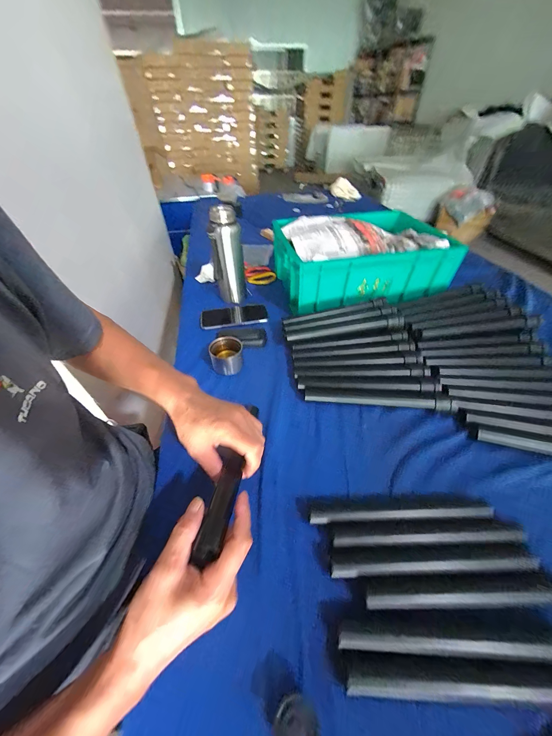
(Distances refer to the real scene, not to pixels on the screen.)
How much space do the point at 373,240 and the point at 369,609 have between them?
2.197 ft

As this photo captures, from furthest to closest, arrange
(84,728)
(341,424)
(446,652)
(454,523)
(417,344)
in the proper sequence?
(417,344), (341,424), (454,523), (446,652), (84,728)

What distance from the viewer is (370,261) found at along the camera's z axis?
0.54m

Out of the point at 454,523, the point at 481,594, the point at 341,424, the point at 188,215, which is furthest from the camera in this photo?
the point at 188,215

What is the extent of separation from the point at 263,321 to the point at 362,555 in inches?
18.71

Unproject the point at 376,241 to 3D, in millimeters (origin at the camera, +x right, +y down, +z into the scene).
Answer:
(243, -305, 611)

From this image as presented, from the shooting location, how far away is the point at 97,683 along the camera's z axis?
0.619ft

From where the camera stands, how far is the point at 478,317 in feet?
1.77

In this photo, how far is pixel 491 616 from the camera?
24.4 cm

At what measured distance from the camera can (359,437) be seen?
40.1cm

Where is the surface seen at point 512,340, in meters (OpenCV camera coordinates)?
(0.483, -0.057, 0.518)

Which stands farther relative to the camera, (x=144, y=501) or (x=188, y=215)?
(x=188, y=215)

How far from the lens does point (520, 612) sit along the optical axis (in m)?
0.25

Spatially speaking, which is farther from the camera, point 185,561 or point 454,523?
point 454,523

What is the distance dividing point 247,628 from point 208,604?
0.09 meters

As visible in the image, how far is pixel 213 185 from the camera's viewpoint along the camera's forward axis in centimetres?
153.6

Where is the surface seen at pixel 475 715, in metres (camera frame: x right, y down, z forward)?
(0.168, 0.293, 0.213)

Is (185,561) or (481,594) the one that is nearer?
(185,561)

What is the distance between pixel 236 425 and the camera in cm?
30.2

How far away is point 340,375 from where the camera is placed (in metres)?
0.47

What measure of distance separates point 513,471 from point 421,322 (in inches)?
12.35

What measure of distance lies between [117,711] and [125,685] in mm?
18

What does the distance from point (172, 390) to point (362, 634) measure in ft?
1.06
